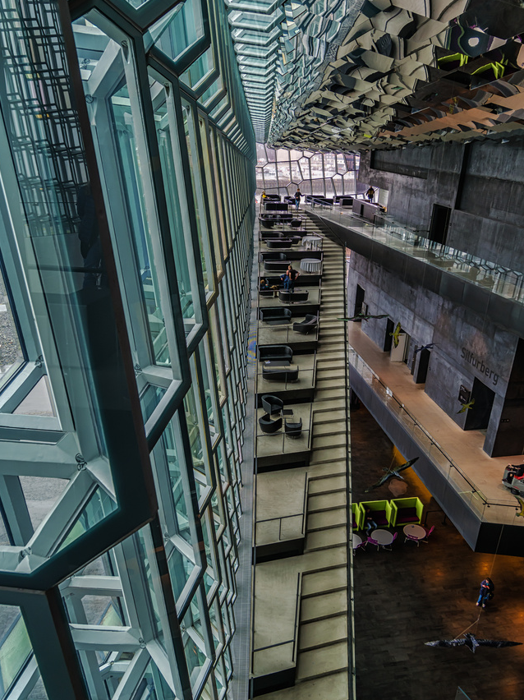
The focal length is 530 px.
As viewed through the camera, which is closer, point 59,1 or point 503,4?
point 59,1

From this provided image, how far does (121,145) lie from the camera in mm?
3777

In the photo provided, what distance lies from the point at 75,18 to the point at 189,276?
352 centimetres

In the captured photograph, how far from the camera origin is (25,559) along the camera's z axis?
1.83 metres

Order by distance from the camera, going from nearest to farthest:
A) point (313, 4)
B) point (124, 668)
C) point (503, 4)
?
point (124, 668) < point (503, 4) < point (313, 4)

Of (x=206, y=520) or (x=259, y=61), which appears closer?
(x=206, y=520)

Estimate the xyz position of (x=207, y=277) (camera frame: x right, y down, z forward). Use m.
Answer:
(-0.73, -0.97, 7.20)

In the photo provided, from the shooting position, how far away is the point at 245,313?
19.6 metres

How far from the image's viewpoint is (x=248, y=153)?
123ft

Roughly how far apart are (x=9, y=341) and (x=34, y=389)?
0.74 ft

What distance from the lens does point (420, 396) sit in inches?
995

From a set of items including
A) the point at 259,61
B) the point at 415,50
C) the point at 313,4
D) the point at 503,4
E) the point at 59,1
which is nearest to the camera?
the point at 59,1

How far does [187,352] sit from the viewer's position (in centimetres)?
419

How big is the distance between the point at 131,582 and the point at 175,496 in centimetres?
101

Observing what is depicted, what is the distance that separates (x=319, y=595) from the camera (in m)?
10.8

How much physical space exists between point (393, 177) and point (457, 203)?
1058 centimetres

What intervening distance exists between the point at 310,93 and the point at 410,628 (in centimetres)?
1706

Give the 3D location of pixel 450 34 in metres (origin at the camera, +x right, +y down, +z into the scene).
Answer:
(3.36, -5.60, 9.60)

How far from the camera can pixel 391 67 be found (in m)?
12.3

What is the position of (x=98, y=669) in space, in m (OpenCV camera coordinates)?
(-1.46, 2.85, 4.61)

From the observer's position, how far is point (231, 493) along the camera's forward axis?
31.9 feet

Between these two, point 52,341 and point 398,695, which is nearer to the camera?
point 52,341

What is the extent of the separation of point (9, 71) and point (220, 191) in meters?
8.33
